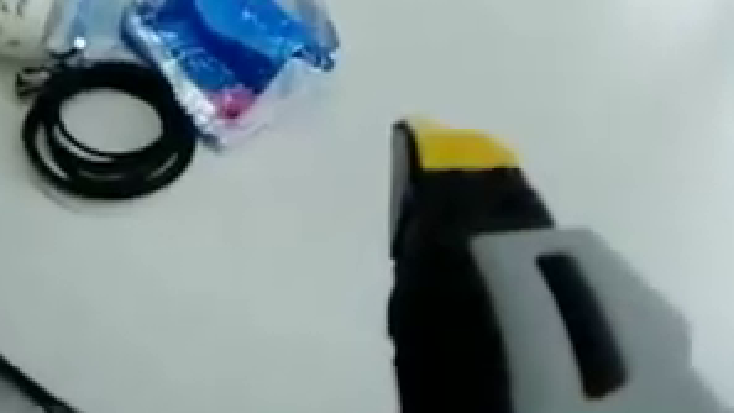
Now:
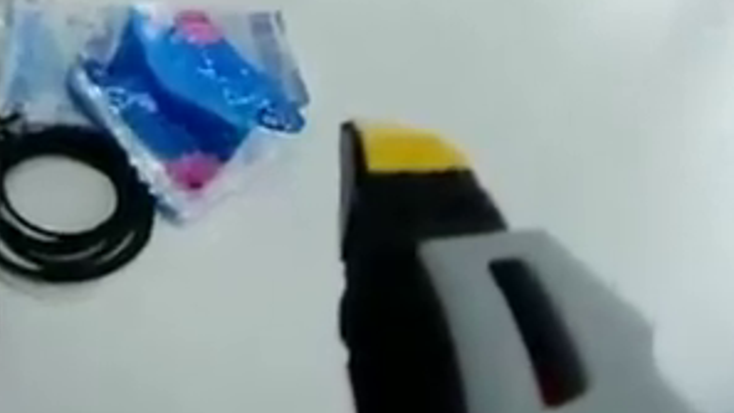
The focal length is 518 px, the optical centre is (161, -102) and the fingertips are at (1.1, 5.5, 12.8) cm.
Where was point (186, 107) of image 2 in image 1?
[229, 47]
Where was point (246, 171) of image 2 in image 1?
[280, 104]
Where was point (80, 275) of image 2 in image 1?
[126, 193]
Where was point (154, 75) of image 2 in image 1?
[202, 19]
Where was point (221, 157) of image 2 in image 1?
[257, 89]
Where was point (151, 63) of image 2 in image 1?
[200, 8]
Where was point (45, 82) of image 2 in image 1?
[101, 26]
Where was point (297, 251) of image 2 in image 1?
[327, 180]
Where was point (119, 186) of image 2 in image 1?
[164, 116]
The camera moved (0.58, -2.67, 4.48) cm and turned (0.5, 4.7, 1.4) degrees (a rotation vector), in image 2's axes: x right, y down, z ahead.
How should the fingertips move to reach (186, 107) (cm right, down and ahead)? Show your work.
Same point in image 1: (229, 47)
Lens distortion: too large to triangulate
Depth ≈ 30.2 cm
Right of the camera ≈ 1.6 cm
Down from the camera ≈ 12.9 cm
From the fingertips = (right, down, depth) − fingertips = (1.6, 12.9, 30.2) − (1.1, 5.5, 12.8) = (0.5, 7.4, 17.4) cm
Would closing now pinch that exact spot? no
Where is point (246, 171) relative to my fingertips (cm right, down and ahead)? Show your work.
Same point in image 1: (280, 104)
Lens distortion: too large to triangulate
Depth ≈ 29.3 cm
Right of the camera ≈ 5.4 cm
Down from the camera ≈ 17.3 cm
From the fingertips = (right, down, depth) − fingertips = (5.4, 17.3, 29.3) − (1.1, 5.5, 12.8) = (4.3, 11.8, 16.5) cm
Would closing now pinch that exact spot? no
